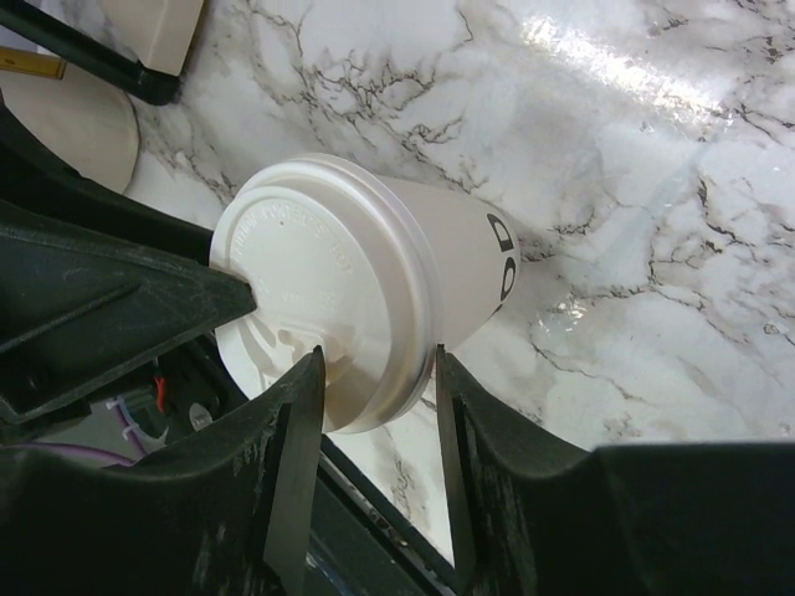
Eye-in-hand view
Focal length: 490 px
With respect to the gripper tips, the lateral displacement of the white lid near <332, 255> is 13 mm to the left.
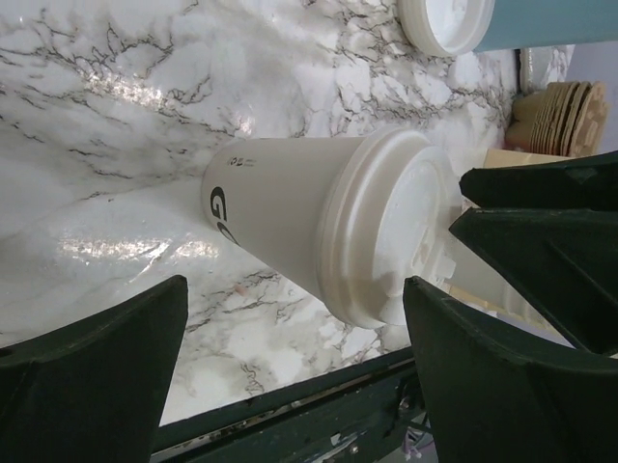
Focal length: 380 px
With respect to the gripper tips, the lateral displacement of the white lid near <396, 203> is 38 mm to the right.
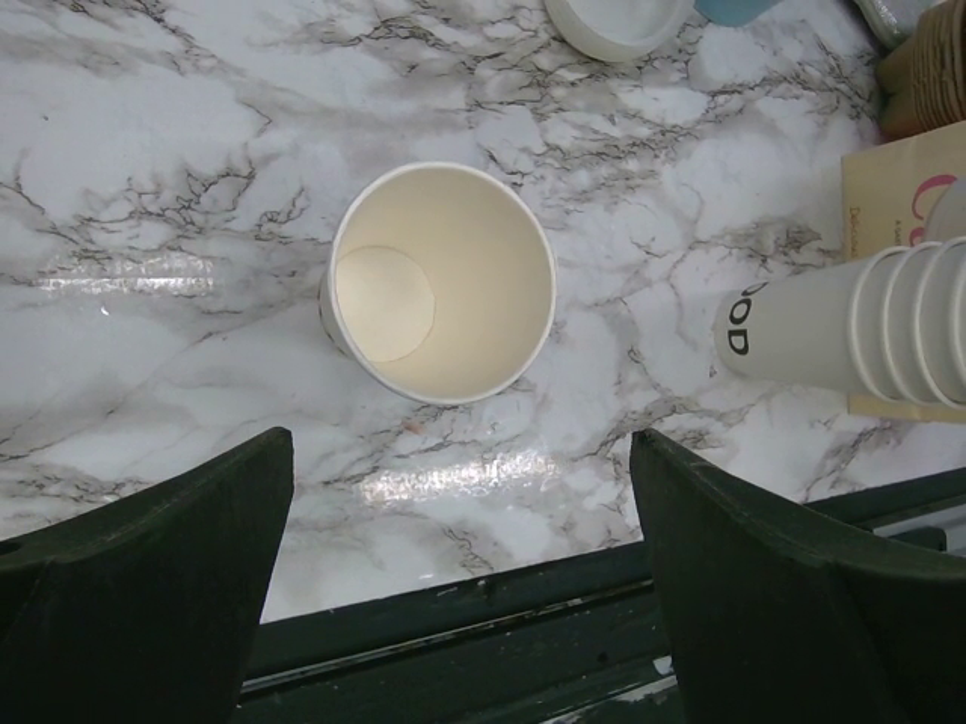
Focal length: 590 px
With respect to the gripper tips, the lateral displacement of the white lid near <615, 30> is 80 mm to the right.
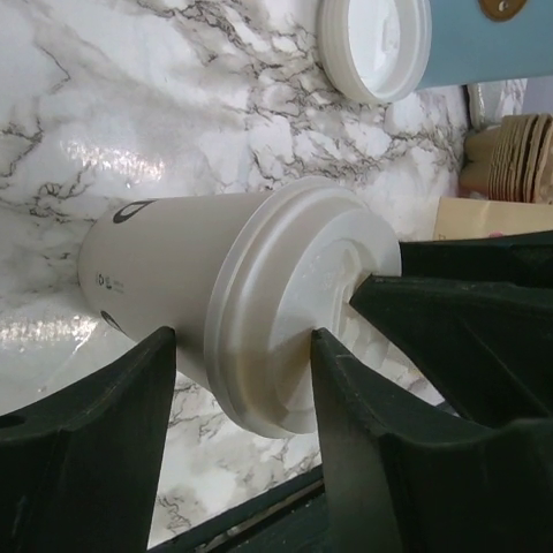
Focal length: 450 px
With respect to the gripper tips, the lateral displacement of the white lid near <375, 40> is 86 mm to the right.
